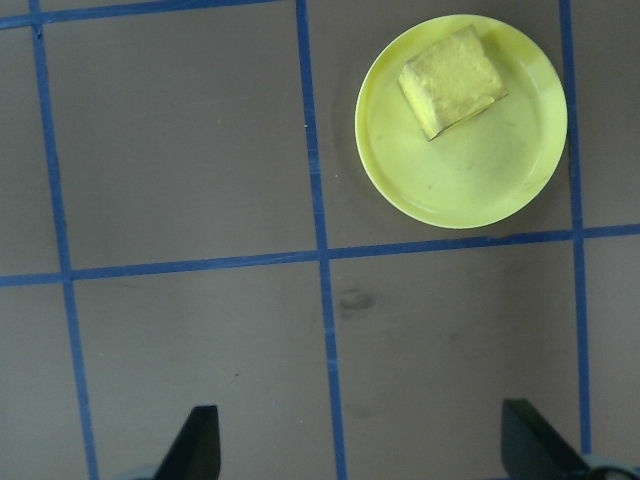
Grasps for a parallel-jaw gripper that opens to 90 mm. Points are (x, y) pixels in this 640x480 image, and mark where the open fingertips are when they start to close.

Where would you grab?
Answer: [[406, 105], [499, 56]]

